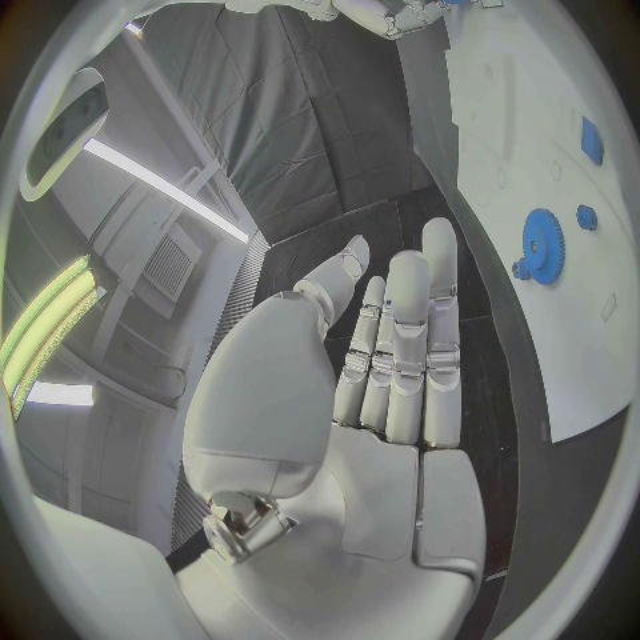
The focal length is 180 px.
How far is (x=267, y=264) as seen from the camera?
1342 millimetres

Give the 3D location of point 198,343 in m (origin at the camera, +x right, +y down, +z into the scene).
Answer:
(-1.091, 0.152, 1.335)

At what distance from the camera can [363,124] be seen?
0.79m

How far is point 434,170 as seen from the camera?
1.272ft

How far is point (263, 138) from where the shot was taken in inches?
33.25

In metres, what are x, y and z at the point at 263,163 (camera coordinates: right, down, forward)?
(-0.395, -0.816, 0.961)

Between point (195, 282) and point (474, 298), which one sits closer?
point (474, 298)

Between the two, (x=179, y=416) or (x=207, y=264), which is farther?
(x=207, y=264)

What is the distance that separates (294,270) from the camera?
1.15 m

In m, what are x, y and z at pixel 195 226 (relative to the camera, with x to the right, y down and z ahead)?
(-1.379, -0.815, 1.542)

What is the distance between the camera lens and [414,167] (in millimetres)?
921

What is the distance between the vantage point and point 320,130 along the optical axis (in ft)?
2.73

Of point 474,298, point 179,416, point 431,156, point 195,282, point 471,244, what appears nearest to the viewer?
point 471,244

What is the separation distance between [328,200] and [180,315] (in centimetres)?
150.3

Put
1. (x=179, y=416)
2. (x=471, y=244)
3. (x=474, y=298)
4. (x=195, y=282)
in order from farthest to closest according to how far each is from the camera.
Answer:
(x=195, y=282) > (x=179, y=416) > (x=474, y=298) > (x=471, y=244)

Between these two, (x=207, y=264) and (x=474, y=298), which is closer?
(x=474, y=298)

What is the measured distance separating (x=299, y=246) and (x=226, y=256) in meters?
1.12

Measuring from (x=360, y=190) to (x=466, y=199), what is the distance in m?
0.99

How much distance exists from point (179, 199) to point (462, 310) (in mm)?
1793

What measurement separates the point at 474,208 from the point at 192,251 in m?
2.10

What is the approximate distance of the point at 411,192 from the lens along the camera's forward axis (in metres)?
1.04

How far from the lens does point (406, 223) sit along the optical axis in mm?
923

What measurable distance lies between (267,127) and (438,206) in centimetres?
107.8
